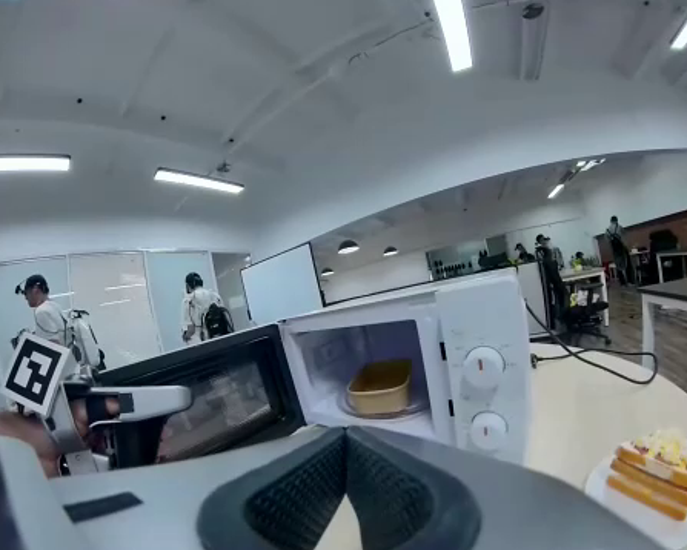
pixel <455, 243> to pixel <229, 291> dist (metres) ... 3.98
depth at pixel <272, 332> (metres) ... 0.44
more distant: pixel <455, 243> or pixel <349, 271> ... pixel <349, 271>
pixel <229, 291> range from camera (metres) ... 3.90
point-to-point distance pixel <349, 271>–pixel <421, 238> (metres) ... 1.48
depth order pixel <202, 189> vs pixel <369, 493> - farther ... pixel <202, 189>
